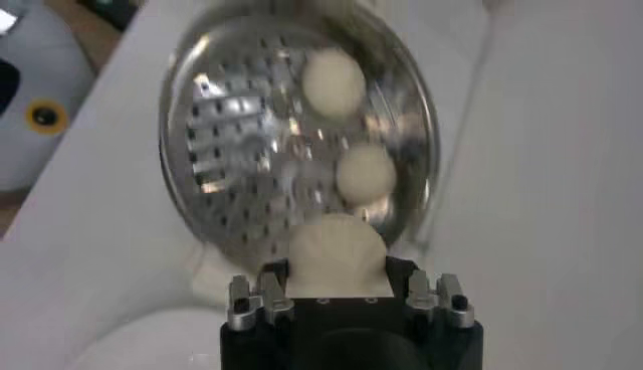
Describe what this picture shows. A black gripper holds a pale, rounded object at the edge of a round, perforated metal steamer tray with two white, bun-like balls on it, all on a white surface.
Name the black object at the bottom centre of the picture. A robot gripper
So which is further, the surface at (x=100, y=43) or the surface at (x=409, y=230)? the surface at (x=100, y=43)
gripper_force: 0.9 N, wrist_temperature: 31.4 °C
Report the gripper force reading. The gripper force is 0.9 N.
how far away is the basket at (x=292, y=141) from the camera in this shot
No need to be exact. 39 centimeters
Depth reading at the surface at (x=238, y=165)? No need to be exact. 36 centimeters
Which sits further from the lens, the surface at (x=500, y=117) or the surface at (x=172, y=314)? the surface at (x=500, y=117)
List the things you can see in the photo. There is a black gripper, a perforated metal tray, pale bun-like objects, a white surface, part of a white round object and a grey item with a yellow and black eye-like circle.
